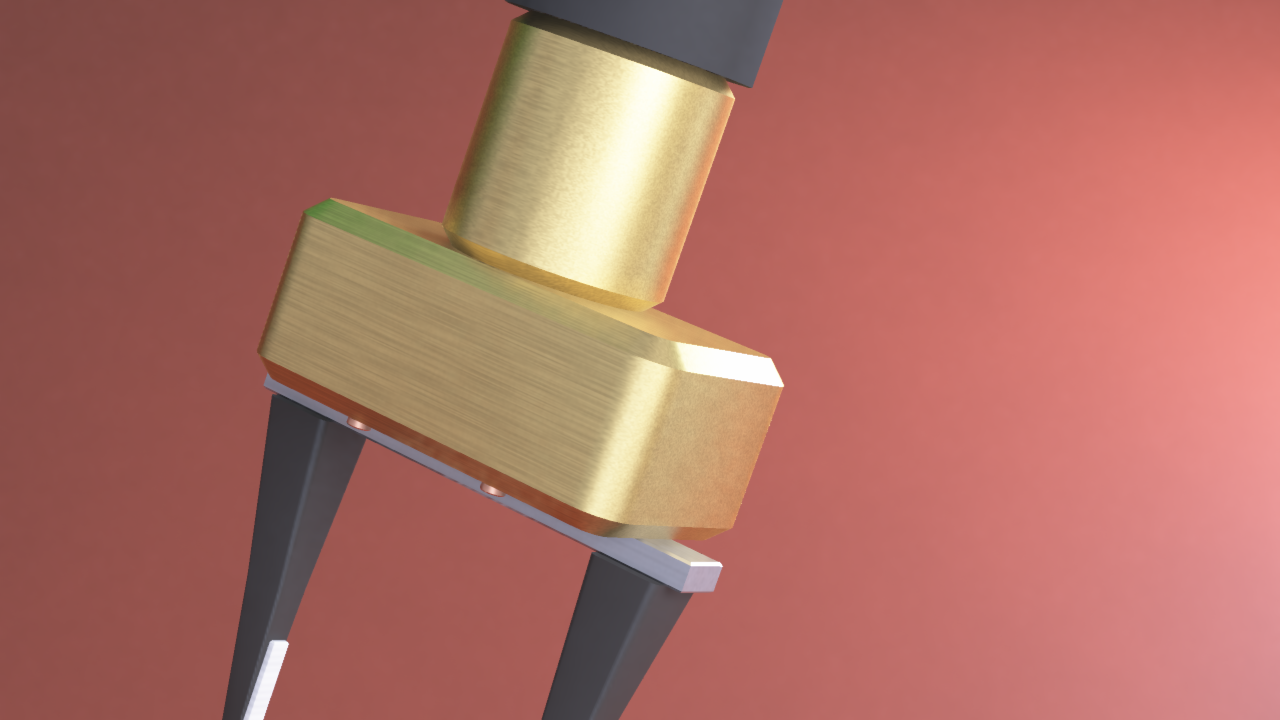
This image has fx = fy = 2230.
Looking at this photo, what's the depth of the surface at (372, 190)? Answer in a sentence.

The distance from the camera to the surface at (372, 190) is 121.3 centimetres.

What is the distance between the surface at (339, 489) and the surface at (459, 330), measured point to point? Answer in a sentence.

The distance separating the surface at (339, 489) and the surface at (459, 330) is roughly 6.5 centimetres.

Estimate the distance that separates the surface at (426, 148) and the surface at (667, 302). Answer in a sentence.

The distance of the surface at (426, 148) from the surface at (667, 302) is about 18.0 centimetres.

